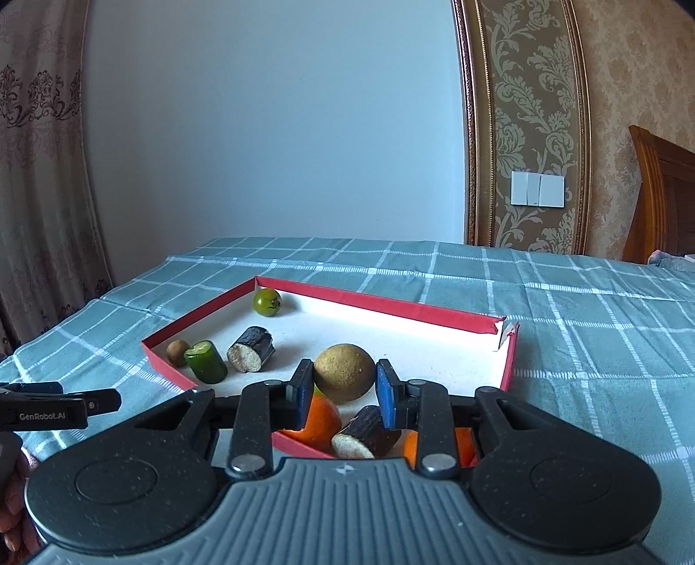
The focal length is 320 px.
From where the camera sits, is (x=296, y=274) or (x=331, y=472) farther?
(x=296, y=274)

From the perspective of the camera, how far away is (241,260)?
1.971 feet

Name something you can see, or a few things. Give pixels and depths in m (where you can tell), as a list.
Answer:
- wooden chair [664, 204]
- round brown fruit [344, 372]: 0.127 m

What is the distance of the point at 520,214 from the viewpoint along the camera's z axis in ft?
2.531

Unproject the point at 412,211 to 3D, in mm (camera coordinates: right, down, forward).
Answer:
(185, -216, 856)

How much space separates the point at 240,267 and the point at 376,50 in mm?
664

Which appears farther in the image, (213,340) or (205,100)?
(205,100)

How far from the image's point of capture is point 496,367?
26.8 centimetres

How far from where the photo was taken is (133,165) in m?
0.863

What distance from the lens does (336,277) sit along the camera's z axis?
1.654 ft

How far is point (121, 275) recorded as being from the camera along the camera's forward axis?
1024 millimetres

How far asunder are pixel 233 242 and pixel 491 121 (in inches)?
28.14

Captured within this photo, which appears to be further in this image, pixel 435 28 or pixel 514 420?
pixel 435 28

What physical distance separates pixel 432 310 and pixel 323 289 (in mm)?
133

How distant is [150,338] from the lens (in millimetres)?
297

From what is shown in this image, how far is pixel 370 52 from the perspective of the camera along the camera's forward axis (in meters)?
0.692

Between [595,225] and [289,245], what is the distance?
94.1 cm

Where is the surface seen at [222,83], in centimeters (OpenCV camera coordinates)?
(-35.5, -60.6, 76.3)
